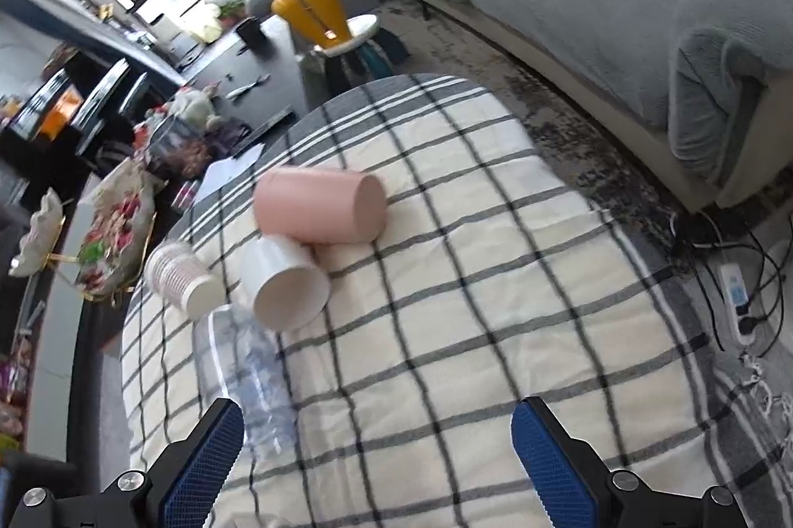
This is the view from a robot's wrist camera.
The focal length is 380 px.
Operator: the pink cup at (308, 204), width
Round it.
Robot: Maybe 7 cm.
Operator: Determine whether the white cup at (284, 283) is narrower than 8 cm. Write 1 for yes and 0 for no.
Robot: 1
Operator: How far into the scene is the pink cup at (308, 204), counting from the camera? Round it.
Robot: 31 cm.
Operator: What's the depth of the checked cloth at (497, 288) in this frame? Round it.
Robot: The depth is 27 cm.
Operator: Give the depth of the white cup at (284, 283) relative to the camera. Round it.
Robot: 29 cm.
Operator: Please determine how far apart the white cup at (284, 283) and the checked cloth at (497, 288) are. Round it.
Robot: Looks like 16 cm.
